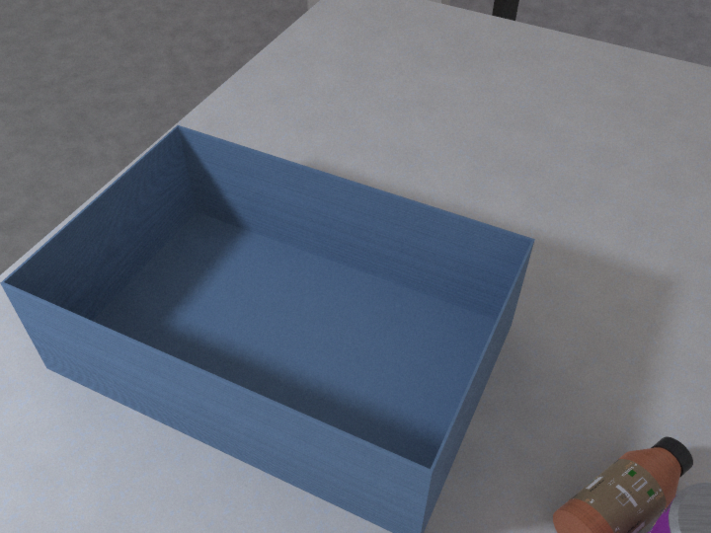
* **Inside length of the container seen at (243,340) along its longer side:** 368mm
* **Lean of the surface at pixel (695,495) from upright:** 89 degrees
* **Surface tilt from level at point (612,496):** 7 degrees
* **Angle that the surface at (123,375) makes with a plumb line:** 0 degrees
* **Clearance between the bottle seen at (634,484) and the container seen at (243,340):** 85mm
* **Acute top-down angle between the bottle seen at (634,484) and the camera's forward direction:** 53 degrees
